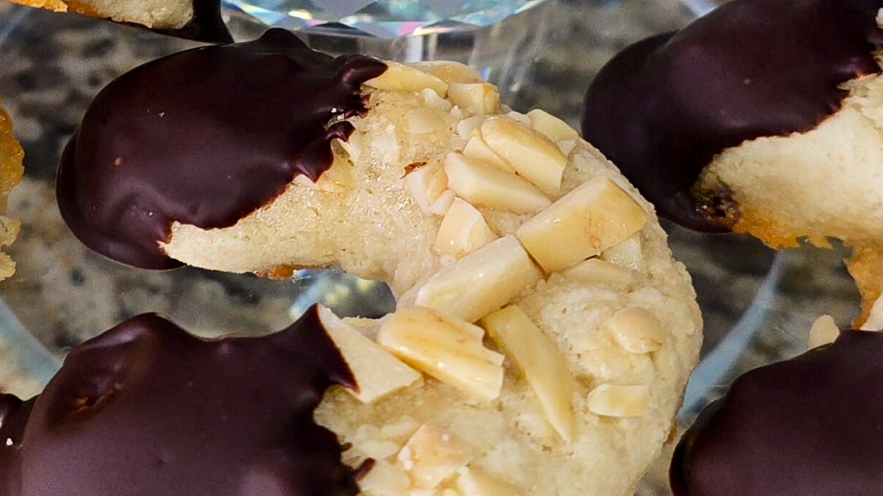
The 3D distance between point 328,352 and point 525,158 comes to 3 cm.
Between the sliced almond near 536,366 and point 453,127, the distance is 3 cm.
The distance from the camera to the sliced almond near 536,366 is 25 cm.
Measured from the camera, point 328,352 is 25 cm away.
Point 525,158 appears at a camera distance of 27 cm.
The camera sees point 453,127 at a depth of 28 cm.
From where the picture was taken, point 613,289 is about 26 cm away.
